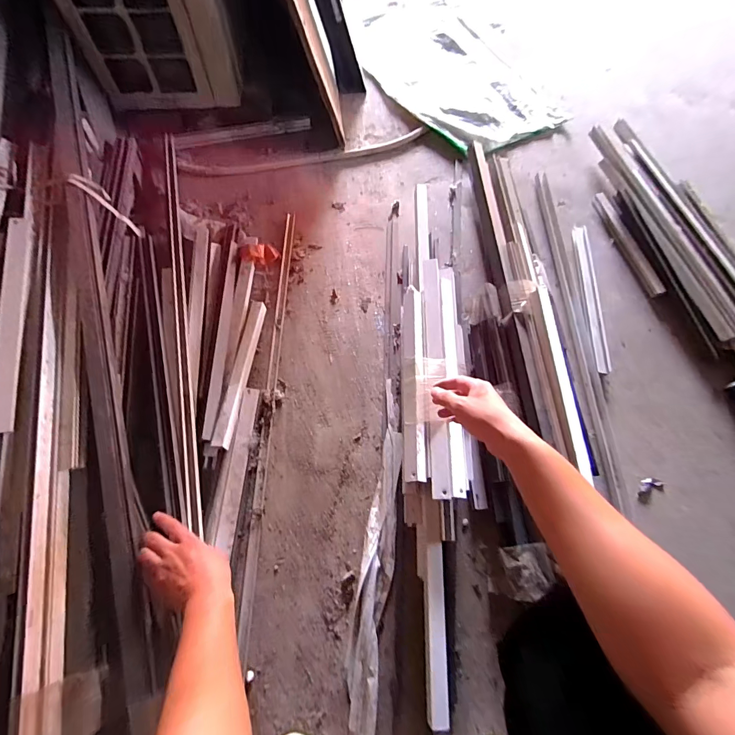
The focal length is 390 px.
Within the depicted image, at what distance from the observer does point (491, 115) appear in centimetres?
125.6

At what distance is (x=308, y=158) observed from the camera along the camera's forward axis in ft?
3.688

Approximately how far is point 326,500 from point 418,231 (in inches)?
24.86

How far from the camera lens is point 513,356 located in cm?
75.8

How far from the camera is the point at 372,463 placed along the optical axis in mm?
786

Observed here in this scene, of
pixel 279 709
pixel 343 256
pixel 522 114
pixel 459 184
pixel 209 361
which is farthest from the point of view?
pixel 522 114

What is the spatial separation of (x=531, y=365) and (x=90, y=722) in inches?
33.58

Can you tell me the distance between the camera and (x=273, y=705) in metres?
0.637

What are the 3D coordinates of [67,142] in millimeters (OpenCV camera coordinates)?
(-608, -456, 793)

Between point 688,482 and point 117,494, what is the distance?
3.584ft

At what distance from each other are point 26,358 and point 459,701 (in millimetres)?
902

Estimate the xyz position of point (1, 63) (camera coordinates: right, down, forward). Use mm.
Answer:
(-746, -619, 798)

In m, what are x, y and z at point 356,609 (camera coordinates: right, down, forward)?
(-0.020, 0.423, 0.686)

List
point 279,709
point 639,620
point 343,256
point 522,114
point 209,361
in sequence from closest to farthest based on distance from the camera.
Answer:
point 639,620 → point 279,709 → point 209,361 → point 343,256 → point 522,114

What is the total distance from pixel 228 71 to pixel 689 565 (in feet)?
5.022

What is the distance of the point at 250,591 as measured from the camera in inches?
27.07

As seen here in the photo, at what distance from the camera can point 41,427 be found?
23.50 inches

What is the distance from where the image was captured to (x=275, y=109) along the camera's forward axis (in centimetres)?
114.8

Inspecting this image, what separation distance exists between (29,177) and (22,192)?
0.106ft

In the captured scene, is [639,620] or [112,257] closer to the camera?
[639,620]

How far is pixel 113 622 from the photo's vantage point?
1.834ft

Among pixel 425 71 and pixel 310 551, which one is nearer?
pixel 310 551

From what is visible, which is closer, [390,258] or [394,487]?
[394,487]
